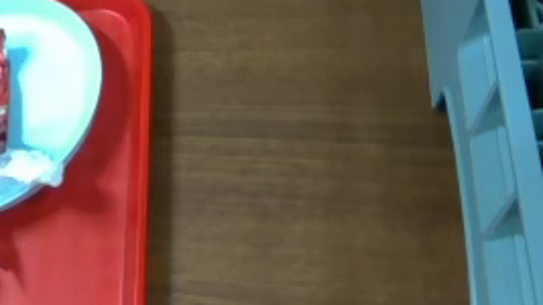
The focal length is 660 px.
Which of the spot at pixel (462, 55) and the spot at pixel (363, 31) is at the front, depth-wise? The closer one is the spot at pixel (462, 55).
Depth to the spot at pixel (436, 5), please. 41.3 cm.
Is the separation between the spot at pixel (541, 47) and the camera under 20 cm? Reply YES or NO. NO
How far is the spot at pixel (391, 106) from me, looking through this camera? Looks like 41.3 cm.
